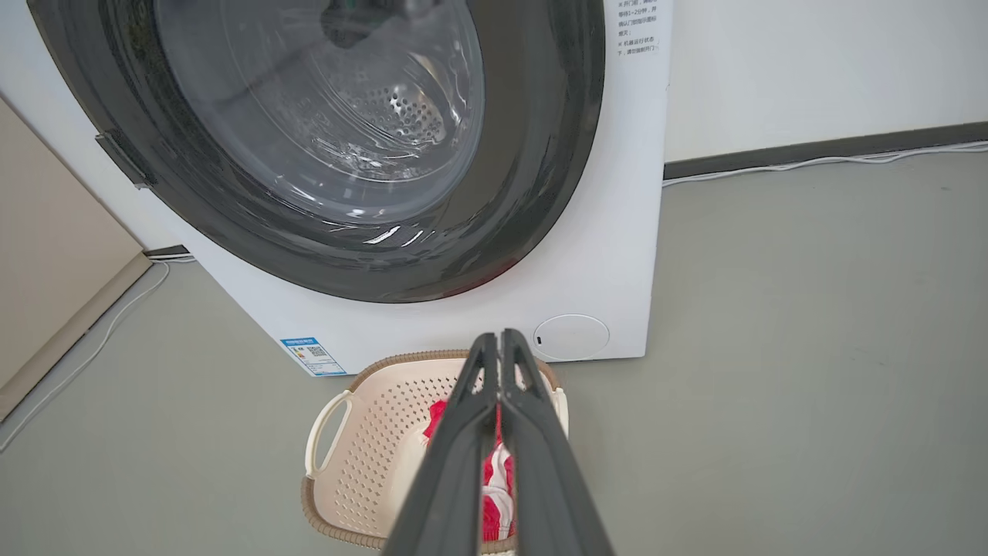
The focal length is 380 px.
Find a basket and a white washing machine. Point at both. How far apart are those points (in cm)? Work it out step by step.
Basket: at (355, 487), depth: about 53.4 cm
White washing machine: at (389, 153), depth: about 44.9 cm
Gap across the image: about 44.3 cm
Depth gap = 53.4 - 44.9 = 8.5 cm
Distance = sqrt(gap across the image^2 + depth gap^2) = sqrt(44.3^2 + 8.5^2) = 45.1 cm
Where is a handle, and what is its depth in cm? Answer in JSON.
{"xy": [344, 396], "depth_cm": 55.3}
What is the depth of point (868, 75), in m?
0.802
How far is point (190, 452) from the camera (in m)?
0.736
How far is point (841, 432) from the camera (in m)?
0.494
